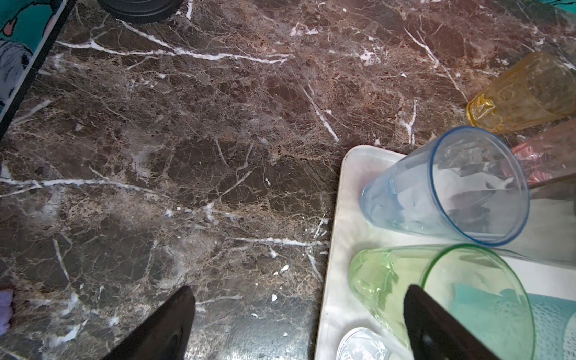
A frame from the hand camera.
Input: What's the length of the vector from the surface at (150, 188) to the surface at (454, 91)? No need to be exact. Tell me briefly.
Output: Roughly 0.45 meters in a straight line.
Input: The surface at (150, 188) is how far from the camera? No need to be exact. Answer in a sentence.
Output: The depth is 0.27 meters.
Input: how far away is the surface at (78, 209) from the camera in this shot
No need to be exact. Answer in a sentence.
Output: The camera is 0.25 meters from the surface at (78, 209).
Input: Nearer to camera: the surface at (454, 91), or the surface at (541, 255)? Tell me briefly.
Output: The surface at (541, 255), I think.
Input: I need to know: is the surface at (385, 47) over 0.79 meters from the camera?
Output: no
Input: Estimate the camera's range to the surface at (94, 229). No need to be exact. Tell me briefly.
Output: Approximately 0.25 meters.
